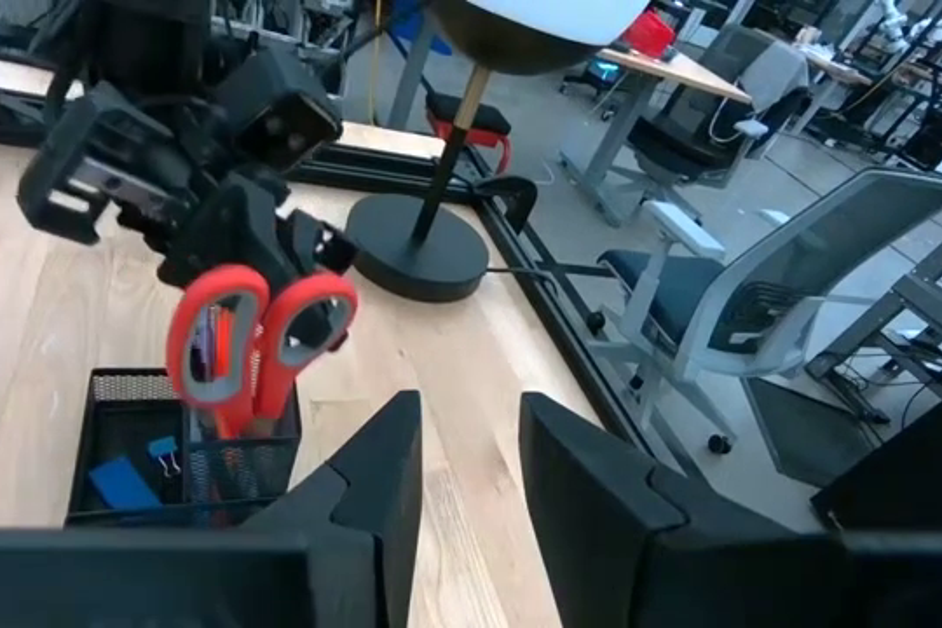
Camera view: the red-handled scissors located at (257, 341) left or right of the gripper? Left
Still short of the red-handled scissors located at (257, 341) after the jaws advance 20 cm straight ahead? No
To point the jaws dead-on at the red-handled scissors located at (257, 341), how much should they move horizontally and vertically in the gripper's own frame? Left: 7.8 cm and down: 4.1 cm
